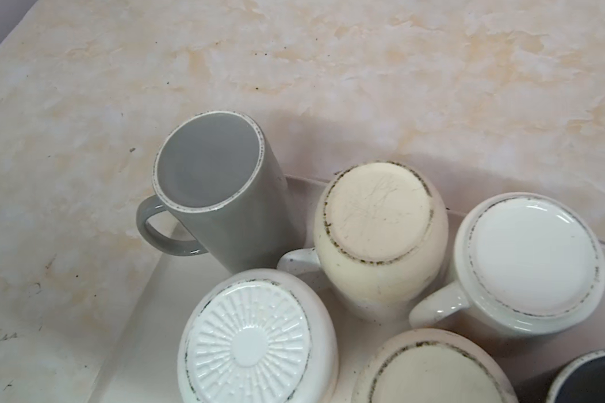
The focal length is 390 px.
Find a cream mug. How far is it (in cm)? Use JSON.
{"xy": [381, 220], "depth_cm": 23.2}
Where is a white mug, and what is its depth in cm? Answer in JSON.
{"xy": [527, 271], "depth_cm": 21.9}
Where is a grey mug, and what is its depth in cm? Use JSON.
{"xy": [220, 184], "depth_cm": 23.7}
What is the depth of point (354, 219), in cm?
23.5
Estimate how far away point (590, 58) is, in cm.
37.8
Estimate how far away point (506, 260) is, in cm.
22.3
